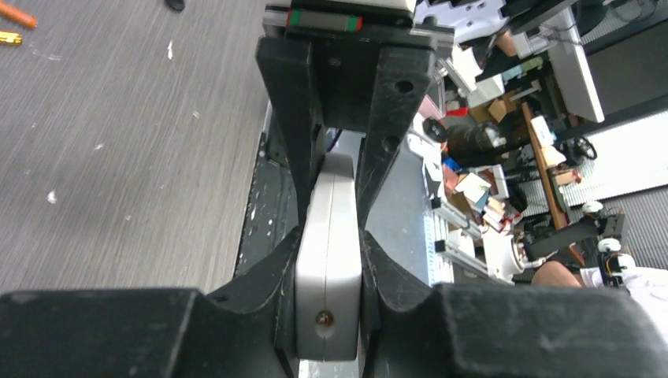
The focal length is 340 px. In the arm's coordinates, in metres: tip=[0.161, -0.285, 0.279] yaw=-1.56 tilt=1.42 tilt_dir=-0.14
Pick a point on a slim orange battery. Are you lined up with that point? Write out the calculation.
Slim orange battery: pixel (26, 19)
Spot straight below the gripper: (127, 302)
Error right in the picture ≈ -0.154 m
Error up in the picture ≈ 0.236 m
Picture right, in the arm's axes = (cos(yaw), sin(yaw)) = (cos(-1.56), sin(-1.56)) = (0.011, -1.000)
Picture up, in the arm's axes = (-sin(yaw), cos(yaw)) = (1.000, 0.011)
Move = error right × picture right + error up × picture up = -0.154 × (0.011, -1.000) + 0.236 × (1.000, 0.011) = (0.234, 0.157) m
New position = tip + move = (0.161, -0.285) + (0.234, 0.157) = (0.395, -0.128) m
Distance to move = √(0.234² + 0.157²) = 0.282 m
Lined up (within 0.02 m)? 0.282 ≥ 0.02, so no
